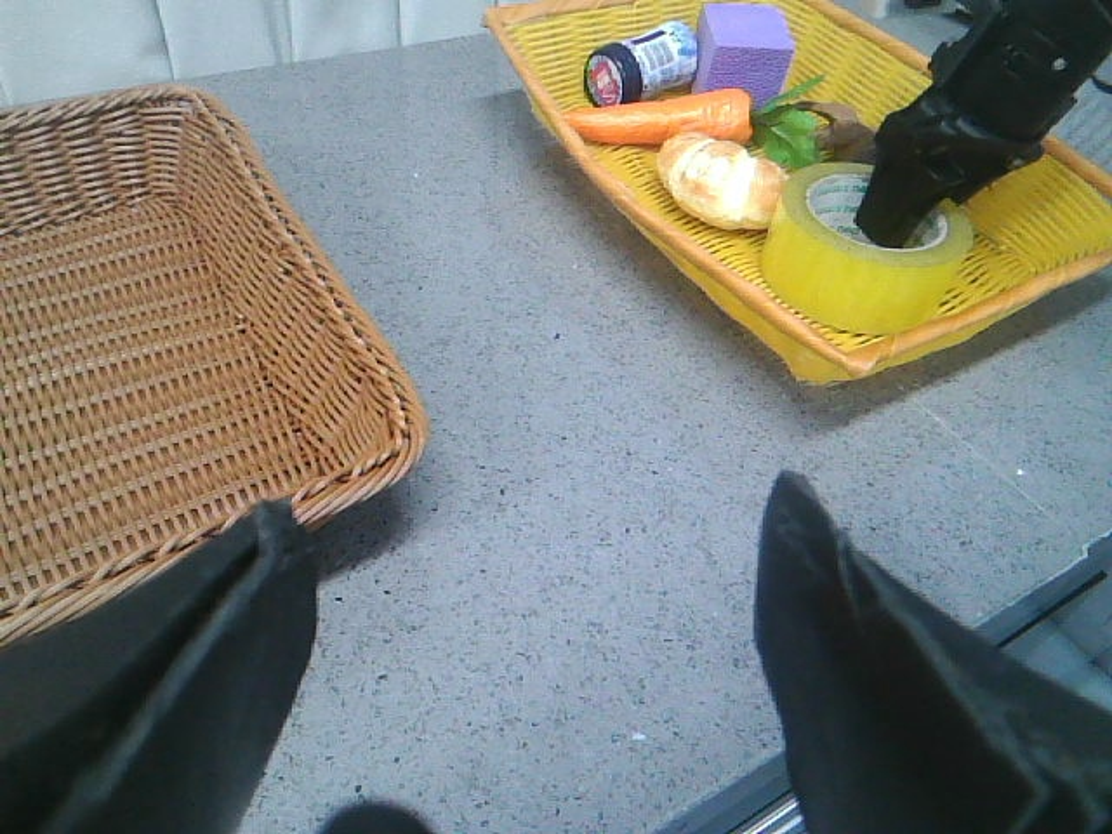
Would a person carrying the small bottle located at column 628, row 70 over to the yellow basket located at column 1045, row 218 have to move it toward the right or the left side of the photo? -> right
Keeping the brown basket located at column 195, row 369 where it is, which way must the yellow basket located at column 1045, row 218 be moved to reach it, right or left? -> left
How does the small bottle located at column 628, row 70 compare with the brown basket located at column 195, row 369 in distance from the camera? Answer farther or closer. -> farther
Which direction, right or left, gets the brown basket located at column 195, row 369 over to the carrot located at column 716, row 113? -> right
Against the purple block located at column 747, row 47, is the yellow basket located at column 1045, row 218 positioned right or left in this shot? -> right
